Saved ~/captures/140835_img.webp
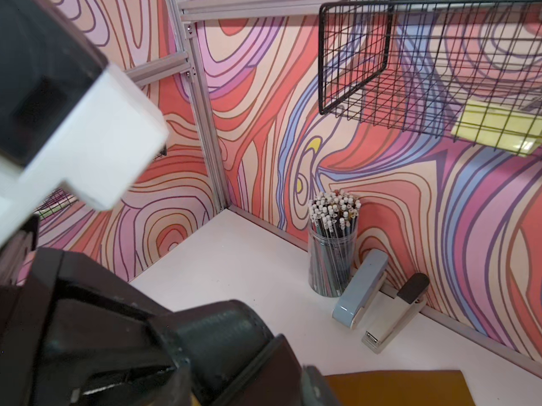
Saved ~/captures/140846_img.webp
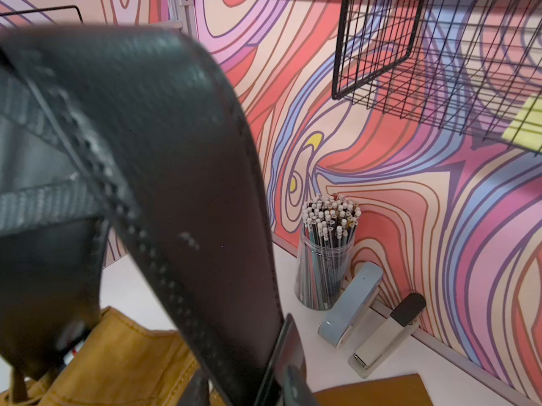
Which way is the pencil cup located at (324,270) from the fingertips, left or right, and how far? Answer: 119 mm right.
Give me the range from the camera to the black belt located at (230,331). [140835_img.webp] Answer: About 117 mm.
